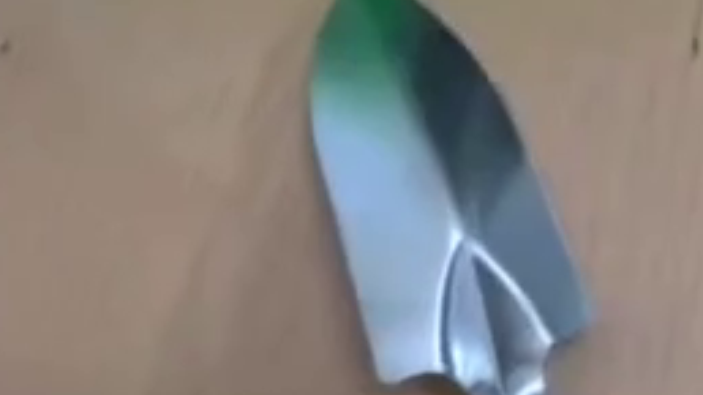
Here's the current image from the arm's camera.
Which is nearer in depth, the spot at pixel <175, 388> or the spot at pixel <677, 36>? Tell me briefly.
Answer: The spot at pixel <175, 388> is closer.
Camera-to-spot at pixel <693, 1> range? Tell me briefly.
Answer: Its depth is about 6.0 inches.
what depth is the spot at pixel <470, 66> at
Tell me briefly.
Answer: Close to 5.6 inches.
